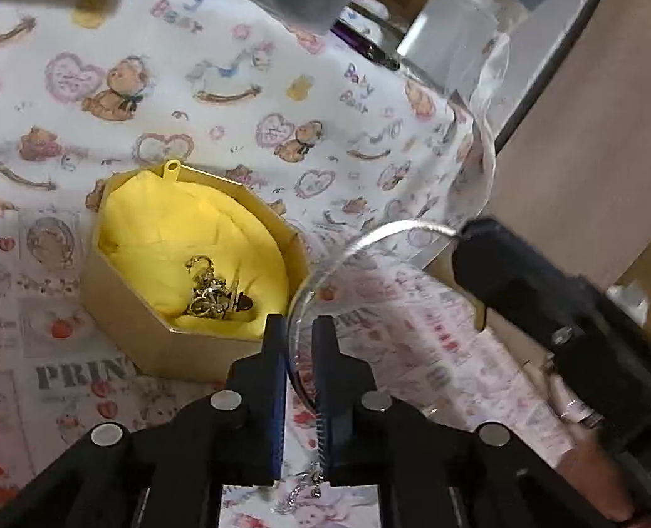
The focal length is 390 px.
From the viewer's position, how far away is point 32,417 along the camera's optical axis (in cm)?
11.2

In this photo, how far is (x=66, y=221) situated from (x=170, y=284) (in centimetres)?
8.3

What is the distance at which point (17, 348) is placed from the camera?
0.125m

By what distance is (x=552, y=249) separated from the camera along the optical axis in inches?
14.39

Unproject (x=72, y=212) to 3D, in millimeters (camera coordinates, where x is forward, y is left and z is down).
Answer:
(187, 146, -27)

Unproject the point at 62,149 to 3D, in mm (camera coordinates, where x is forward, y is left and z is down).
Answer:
(155, 132, -56)

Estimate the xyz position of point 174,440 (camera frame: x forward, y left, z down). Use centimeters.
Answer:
(6.5, 2.8, 3.5)

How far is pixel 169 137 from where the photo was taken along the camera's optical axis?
190mm

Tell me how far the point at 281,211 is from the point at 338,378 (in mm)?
226

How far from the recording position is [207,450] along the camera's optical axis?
0.209 feet

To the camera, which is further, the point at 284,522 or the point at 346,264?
the point at 346,264

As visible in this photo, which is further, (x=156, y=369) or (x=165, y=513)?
(x=156, y=369)

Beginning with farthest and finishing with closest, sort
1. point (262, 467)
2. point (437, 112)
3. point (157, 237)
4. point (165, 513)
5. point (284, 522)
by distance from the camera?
point (437, 112), point (157, 237), point (284, 522), point (262, 467), point (165, 513)

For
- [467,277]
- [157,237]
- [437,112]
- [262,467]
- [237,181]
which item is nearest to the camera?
[262,467]

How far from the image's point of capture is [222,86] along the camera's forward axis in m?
0.185

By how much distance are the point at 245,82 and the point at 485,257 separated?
6.23 inches

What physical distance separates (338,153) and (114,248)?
6.98 inches

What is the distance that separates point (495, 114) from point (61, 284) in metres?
0.448

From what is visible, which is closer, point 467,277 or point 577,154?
point 467,277

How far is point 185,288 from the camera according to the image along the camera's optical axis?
6.87 inches

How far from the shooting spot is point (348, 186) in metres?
0.318

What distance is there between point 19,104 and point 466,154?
0.392 m

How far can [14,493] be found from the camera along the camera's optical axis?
0.287 feet
